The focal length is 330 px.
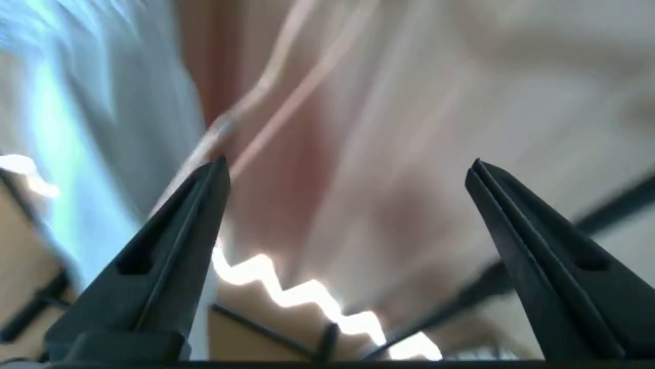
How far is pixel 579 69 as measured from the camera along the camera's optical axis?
355 mm

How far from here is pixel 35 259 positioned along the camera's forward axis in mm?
906

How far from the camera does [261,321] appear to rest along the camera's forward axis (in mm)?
980

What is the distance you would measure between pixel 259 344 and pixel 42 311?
570mm

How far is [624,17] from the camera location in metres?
0.305

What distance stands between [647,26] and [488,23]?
0.138 m

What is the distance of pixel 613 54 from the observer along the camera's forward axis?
0.332 meters

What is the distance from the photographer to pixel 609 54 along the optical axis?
0.333m

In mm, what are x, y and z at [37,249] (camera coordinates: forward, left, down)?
(925, 832, 181)

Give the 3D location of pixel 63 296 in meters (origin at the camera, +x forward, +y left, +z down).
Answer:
(0.863, 0.703, 0.295)

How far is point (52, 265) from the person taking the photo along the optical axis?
35.79 inches

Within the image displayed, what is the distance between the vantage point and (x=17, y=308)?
32.74 inches

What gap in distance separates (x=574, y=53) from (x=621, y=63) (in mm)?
45

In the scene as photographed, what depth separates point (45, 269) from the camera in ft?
2.951

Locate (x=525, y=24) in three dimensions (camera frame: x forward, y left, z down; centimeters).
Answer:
(33.8, -21.0, -17.1)
